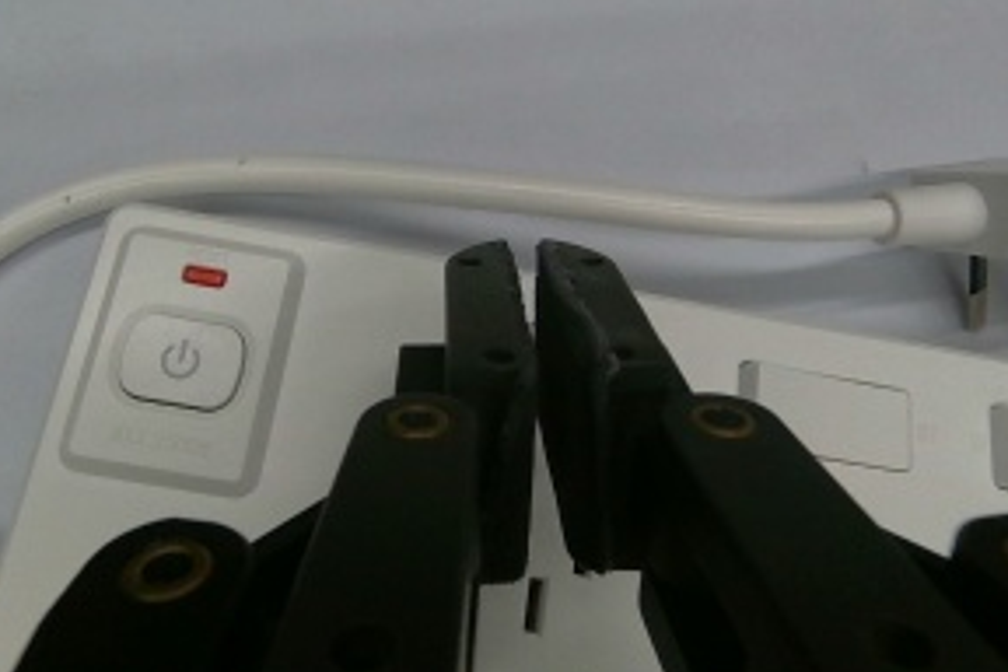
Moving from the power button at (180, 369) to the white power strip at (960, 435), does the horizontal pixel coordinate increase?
yes
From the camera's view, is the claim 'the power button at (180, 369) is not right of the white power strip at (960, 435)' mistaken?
no
